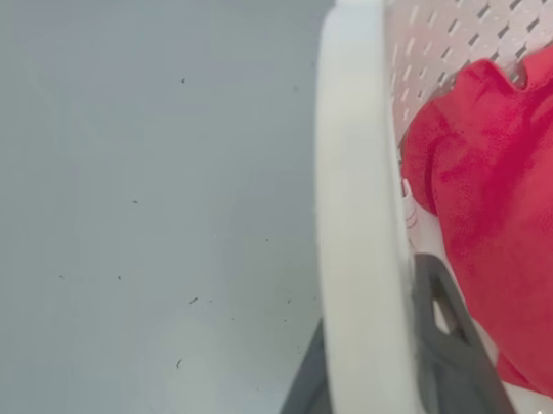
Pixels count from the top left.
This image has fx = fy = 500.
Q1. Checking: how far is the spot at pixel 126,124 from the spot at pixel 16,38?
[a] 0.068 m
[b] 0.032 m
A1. [a]

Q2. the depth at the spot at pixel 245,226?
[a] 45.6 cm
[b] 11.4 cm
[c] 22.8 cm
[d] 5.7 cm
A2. [c]

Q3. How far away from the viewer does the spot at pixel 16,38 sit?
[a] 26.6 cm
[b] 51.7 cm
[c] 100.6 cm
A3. [a]

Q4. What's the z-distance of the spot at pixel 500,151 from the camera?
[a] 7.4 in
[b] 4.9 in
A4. [a]

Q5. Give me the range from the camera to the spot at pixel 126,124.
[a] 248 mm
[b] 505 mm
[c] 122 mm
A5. [a]

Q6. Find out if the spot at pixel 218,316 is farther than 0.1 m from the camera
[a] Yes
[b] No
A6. [a]

